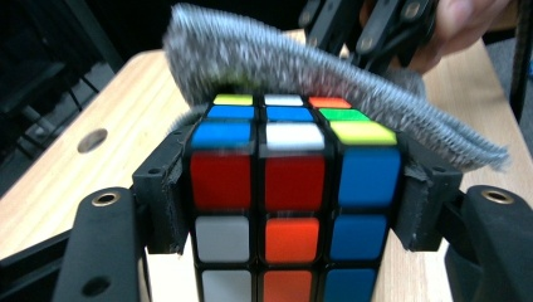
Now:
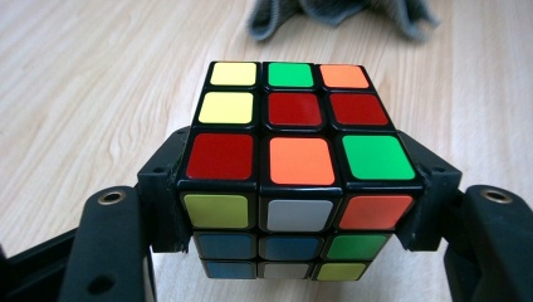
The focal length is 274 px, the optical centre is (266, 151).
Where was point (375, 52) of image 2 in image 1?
hidden
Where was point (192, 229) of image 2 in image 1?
on the gripper
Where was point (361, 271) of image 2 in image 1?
on the gripper
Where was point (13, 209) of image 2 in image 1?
out of view
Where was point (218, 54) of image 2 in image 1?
hidden
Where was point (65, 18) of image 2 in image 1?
[114, 171]
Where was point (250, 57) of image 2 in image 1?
hidden
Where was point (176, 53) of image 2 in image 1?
hidden
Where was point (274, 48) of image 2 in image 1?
hidden
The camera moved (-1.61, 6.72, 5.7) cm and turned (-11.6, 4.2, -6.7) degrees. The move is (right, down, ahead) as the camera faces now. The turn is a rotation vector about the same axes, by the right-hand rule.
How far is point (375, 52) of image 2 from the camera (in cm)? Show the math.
Same point in image 1: hidden, so can't triangulate
Depth: about 19.1 cm
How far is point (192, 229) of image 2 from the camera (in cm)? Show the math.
Same point in image 1: it moves with the camera, so can't triangulate
Depth: about 8.1 cm
